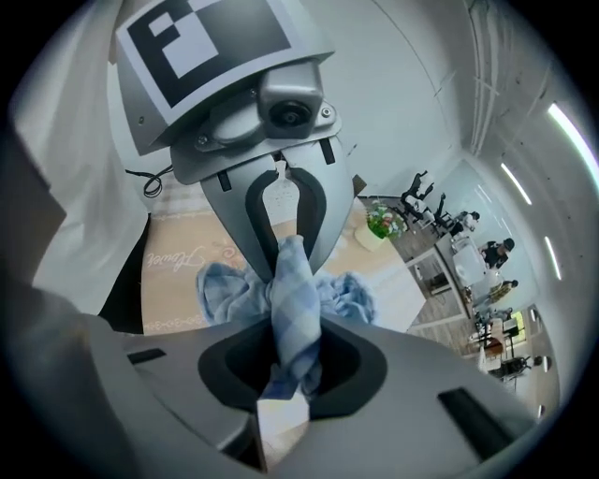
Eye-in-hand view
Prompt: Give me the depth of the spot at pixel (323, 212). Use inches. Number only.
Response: 3.6

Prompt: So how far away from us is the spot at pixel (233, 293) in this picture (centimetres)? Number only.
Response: 12.5

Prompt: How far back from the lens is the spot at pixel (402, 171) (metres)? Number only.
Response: 2.028

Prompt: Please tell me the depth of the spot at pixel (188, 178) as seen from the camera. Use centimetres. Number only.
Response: 6.8

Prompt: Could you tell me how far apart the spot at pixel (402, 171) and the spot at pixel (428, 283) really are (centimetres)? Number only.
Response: 193.4

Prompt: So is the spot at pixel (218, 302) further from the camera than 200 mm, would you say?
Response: No.

